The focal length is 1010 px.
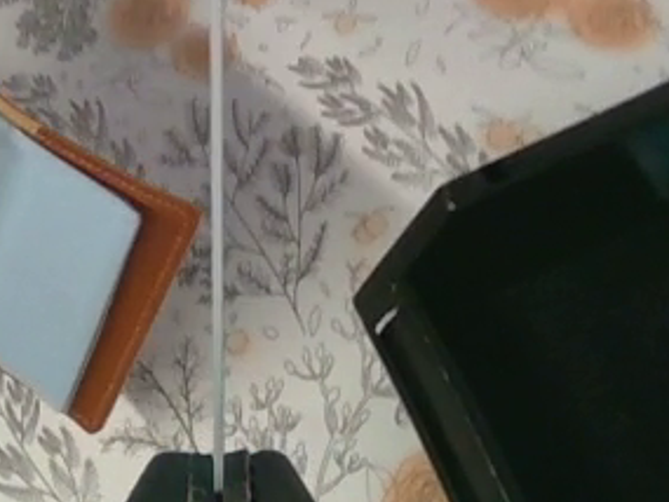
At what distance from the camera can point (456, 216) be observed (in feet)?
1.020

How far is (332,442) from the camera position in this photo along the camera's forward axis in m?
0.367

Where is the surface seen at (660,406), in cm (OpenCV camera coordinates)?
(10.5, 5.0, 35.0)

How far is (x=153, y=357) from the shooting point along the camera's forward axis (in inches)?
15.44

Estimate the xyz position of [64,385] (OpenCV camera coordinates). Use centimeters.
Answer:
(-8.9, 4.4, 33.0)

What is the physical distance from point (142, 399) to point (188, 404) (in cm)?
1.9

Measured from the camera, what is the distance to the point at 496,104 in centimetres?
40.8

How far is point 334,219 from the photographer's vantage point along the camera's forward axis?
1.318ft

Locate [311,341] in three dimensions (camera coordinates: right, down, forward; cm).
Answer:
(-1.0, 3.3, 38.3)

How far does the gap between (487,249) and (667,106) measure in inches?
2.85

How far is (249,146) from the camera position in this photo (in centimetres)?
42.3

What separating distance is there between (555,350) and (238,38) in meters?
0.194

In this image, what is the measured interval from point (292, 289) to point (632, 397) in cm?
12.5

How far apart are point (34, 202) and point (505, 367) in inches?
6.76

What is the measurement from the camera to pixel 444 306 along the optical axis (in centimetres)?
35.4

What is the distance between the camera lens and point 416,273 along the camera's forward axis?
33.1cm

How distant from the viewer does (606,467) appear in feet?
1.133

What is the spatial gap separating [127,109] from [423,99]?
0.432ft
